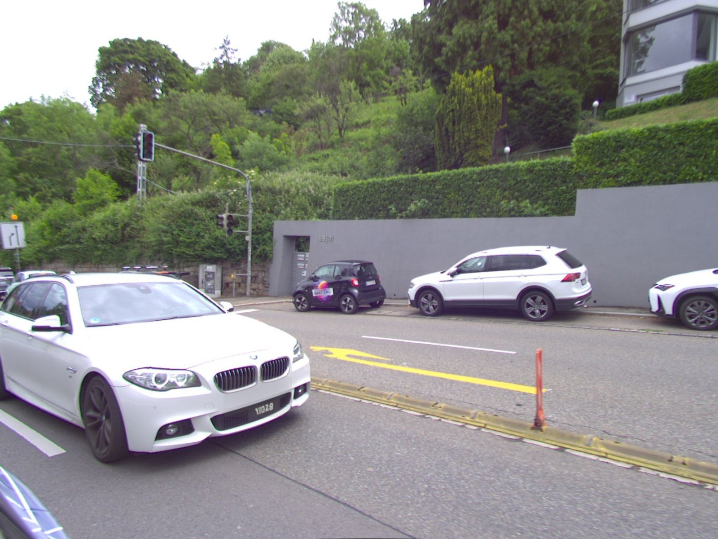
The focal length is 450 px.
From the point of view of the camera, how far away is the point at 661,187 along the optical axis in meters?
10.9

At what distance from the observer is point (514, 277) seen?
34.3ft

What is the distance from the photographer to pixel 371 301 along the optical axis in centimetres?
1343

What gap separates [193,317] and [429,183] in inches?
470

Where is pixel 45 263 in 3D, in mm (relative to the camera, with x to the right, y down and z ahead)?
(-19115, -340, 27955)

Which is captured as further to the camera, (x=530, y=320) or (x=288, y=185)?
(x=288, y=185)

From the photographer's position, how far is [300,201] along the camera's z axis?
818 inches

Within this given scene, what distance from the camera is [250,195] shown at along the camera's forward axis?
763 inches

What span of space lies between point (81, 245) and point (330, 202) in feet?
49.8

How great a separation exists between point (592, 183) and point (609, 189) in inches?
34.0

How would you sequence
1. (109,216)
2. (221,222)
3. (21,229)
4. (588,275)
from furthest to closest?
(21,229)
(109,216)
(221,222)
(588,275)

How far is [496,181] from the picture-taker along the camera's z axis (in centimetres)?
1429

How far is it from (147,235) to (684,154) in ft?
72.0

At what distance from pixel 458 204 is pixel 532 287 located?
18.1 feet

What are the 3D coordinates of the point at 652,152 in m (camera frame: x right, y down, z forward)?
(7.72, -2.99, 11.54)

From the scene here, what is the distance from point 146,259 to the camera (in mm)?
22384

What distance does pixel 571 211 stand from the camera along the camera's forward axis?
42.4 feet

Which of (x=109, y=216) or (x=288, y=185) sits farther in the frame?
(x=109, y=216)

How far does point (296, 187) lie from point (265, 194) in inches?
59.4

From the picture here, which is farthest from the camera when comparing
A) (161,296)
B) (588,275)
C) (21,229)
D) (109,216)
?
(21,229)

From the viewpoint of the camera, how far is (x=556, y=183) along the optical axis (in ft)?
43.2

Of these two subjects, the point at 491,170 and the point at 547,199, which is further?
the point at 491,170

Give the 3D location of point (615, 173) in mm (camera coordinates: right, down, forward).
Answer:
(7066, -2574, 12086)
